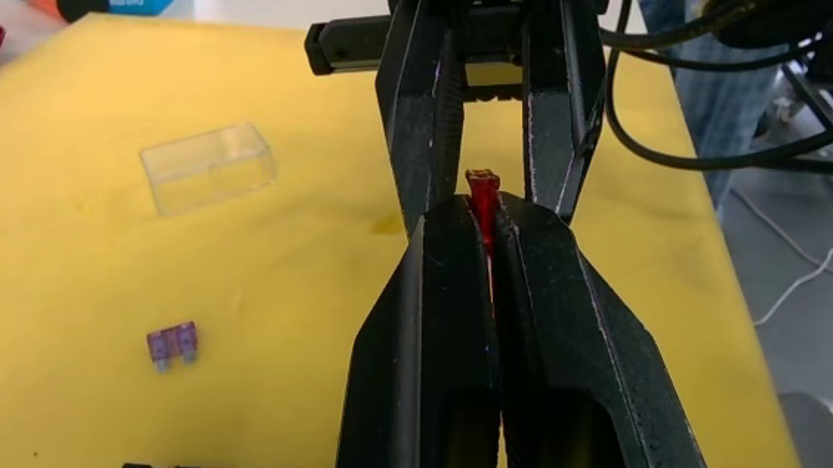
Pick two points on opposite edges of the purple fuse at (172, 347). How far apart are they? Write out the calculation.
Real size ≈ 1.8 cm
Edges: (150, 354), (197, 341)
Size in the image = √((197 − 150)² + (354 − 341)²) = 49 px
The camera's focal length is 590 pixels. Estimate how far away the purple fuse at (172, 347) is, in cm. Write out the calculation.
Distance = focal length × real size ÷ size in the image = 590 × 1.8 ÷ 49 = 21.7 cm
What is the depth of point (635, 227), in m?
0.296
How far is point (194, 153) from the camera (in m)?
0.339
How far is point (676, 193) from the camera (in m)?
0.318
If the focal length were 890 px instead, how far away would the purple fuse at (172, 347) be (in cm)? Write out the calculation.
Distance = focal length × real size ÷ size in the image = 890 × 1.8 ÷ 49 = 32.7 cm
